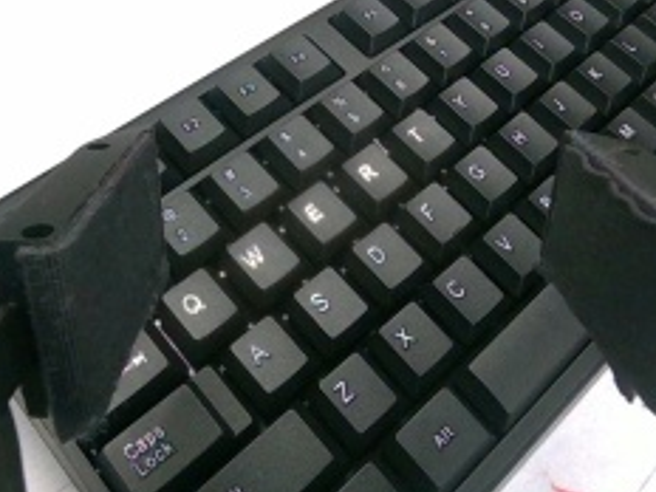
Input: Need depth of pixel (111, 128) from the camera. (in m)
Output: Somewhere near 0.180 m.
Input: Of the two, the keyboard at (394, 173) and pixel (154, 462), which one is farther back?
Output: Looks like the keyboard at (394, 173).
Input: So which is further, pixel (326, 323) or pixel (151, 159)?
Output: Farther: pixel (326, 323)
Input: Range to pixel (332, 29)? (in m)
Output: Close to 0.184 m.
